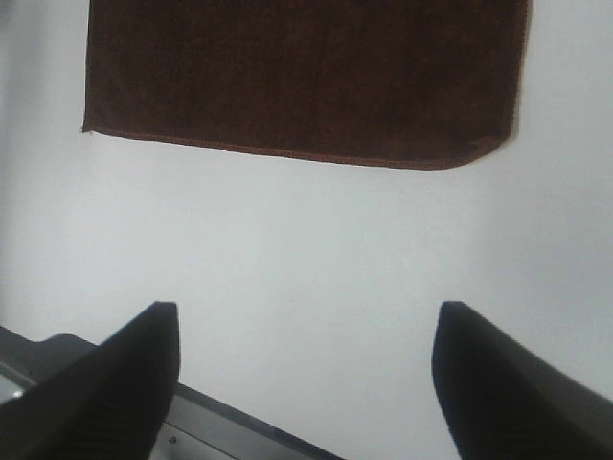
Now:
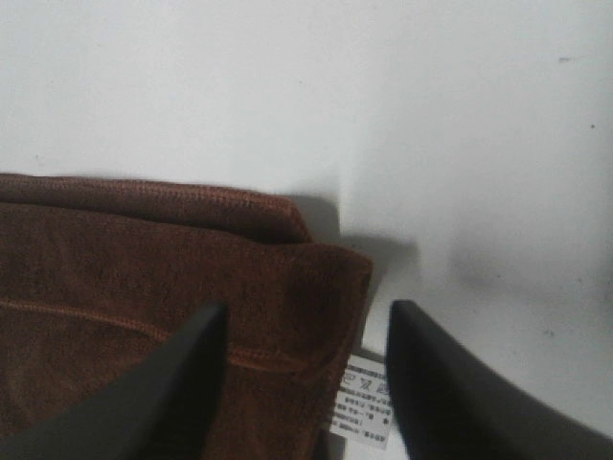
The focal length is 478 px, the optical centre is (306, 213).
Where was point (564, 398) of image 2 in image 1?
out of view
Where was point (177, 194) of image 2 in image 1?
out of view
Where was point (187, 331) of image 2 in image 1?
on the gripper
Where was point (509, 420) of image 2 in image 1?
on the gripper
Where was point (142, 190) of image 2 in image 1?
out of view
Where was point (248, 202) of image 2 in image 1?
out of view
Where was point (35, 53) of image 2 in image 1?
out of view
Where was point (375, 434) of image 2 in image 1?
out of view
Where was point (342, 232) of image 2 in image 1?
out of view
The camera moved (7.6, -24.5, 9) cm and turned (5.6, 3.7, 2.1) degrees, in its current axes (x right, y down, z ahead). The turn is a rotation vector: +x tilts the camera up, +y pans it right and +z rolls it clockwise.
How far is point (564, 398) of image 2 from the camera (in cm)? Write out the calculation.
Same point in image 1: out of view, so can't triangulate
Depth ≈ 13.6 cm
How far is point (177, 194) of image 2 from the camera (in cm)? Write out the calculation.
Same point in image 1: out of view, so can't triangulate
Depth ≈ 19.1 cm
